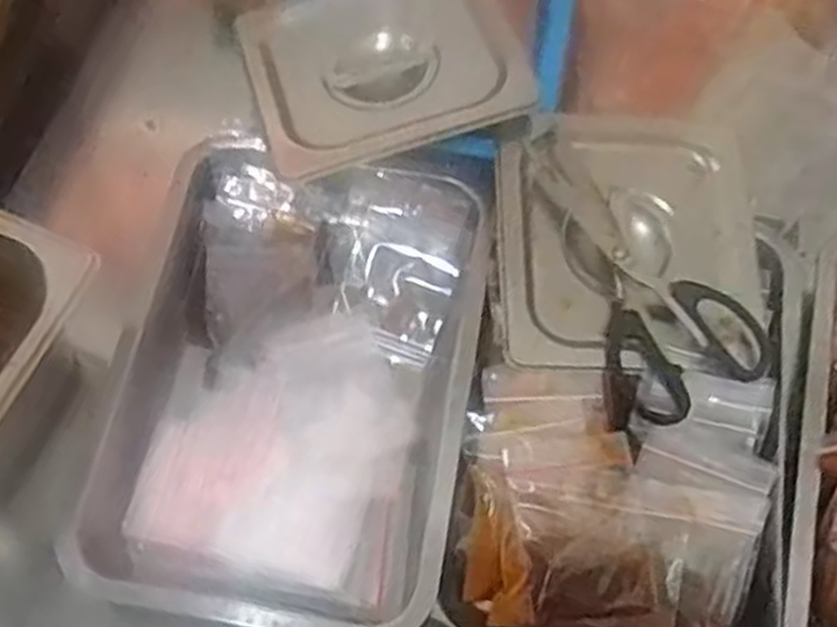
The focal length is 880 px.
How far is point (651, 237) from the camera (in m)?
0.527
